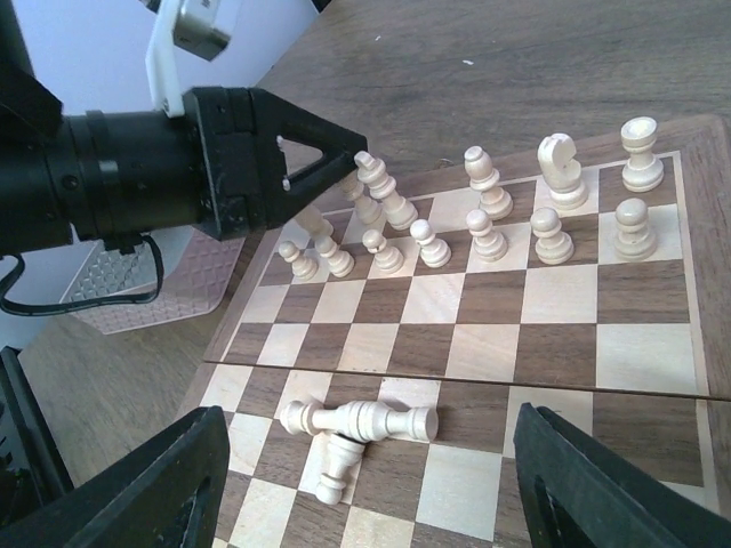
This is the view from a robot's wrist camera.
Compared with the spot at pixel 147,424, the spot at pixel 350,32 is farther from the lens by 11 inches.
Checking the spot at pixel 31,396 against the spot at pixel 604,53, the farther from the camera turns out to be the spot at pixel 31,396.
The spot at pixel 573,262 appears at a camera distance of 8 inches.
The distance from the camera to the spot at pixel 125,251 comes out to 9 inches.
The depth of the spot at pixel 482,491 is 6 inches.
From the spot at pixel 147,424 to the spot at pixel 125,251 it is 7 inches.
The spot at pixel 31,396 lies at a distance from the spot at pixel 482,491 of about 19 inches.
